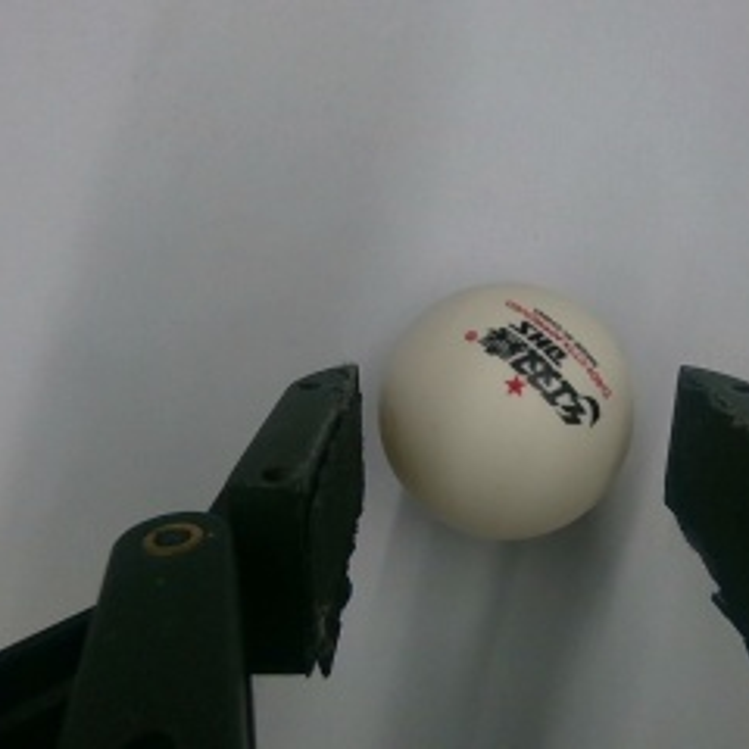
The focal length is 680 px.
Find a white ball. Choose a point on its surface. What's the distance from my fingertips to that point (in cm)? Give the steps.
Where the fingertips would meet: at (516, 419), depth ≈ 11.4 cm
White ball: at (507, 394), depth ≈ 8.4 cm
Forward = object depth − fingertip depth = 8.4 − 11.4 = -3.0 cm
Right of the fingertips ≈ -0.4 cm
Down from the fingertips ≈ -0.5 cm
Straight-line distance = √(forward² + right² + down²) = √((-3.0)² + (-0.4)² + (-0.5)²) = 3.1 cm
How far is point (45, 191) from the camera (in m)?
0.156
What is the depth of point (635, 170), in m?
0.144
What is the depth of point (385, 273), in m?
0.146
